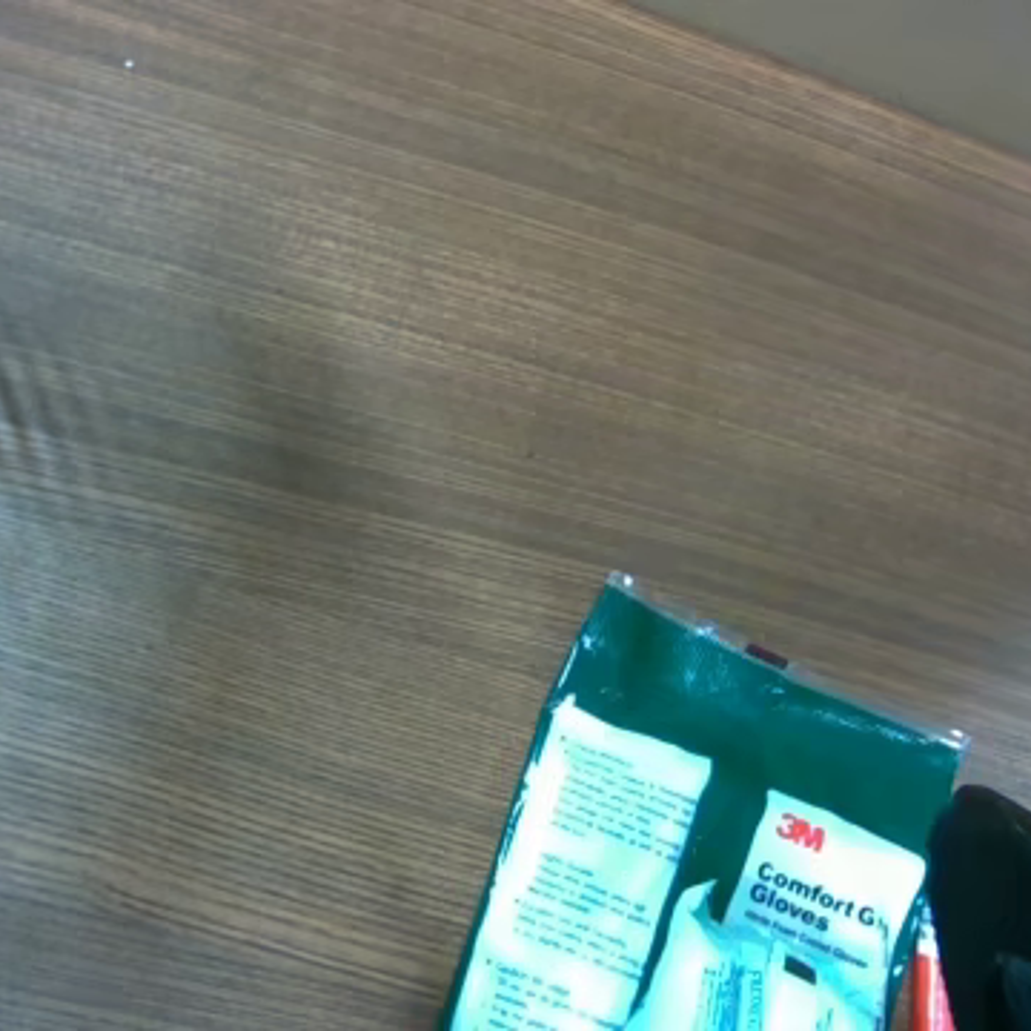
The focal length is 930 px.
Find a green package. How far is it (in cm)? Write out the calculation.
Location: (725, 800)
Edge pixels: (517, 796), (914, 925)
Size in pixels = √((914 - 517)² + (925 - 796)²) = 417 px
Actual size ≈ 13.3 cm
Distance from the camera = focal length · actual size / size in pixels = 930 · 13.3 / 417 = 29.7 cm
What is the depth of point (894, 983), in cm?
28.6
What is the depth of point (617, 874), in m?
0.280
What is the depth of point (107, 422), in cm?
30.7
